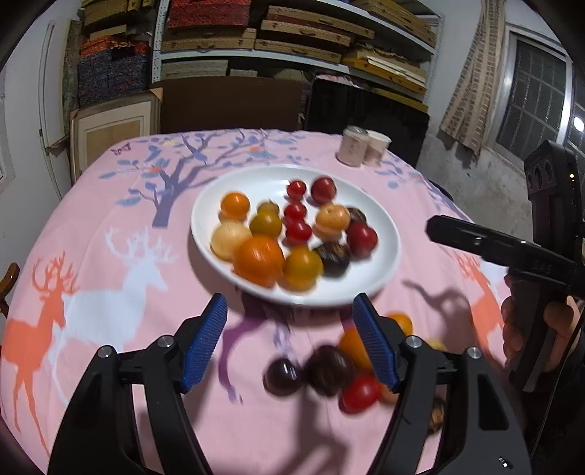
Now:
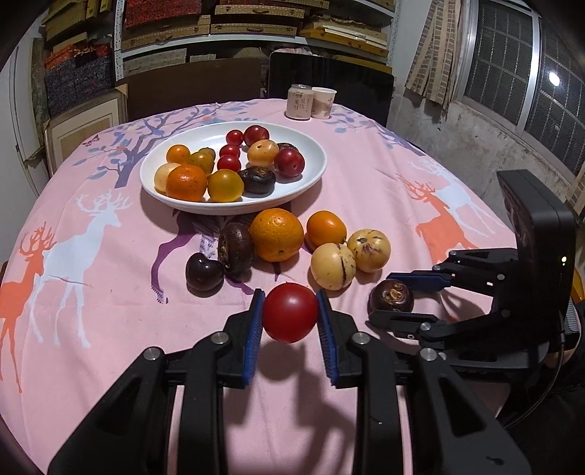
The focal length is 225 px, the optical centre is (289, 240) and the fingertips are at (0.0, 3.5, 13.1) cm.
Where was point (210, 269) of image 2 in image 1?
[300, 379]
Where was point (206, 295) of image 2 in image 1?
[287, 398]
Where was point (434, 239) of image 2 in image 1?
[478, 322]
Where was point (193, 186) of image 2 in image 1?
[271, 269]
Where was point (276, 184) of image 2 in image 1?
[350, 265]
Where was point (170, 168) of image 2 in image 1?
[238, 234]
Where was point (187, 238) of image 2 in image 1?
[257, 325]
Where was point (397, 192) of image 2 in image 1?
[454, 272]
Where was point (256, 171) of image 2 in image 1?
[333, 248]
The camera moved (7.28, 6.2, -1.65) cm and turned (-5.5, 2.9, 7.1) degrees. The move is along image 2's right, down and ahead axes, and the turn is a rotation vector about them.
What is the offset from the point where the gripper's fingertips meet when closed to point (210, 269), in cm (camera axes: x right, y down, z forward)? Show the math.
Same point in image 1: (300, 379)
Lens distortion: too large to triangulate
Estimated depth ≈ 16.6 cm
Right of the camera ≈ -6.1 cm
Down from the camera ≈ 2.2 cm
Offset = (right, down, depth) − fingertips = (-6.1, 2.2, 16.6) − (0.0, 3.5, 13.1) = (-6.1, -1.3, 3.5) cm
Between the fingers? no
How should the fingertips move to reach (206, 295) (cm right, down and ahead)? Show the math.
Same point in image 1: (287, 398)
Lens distortion: too large to triangulate
Estimated depth ≈ 17.2 cm
Right of the camera ≈ -6.8 cm
Down from the camera ≈ 4.5 cm
Offset = (right, down, depth) − fingertips = (-6.8, 4.5, 17.2) − (0.0, 3.5, 13.1) = (-6.8, 1.0, 4.1) cm
Between the fingers? no
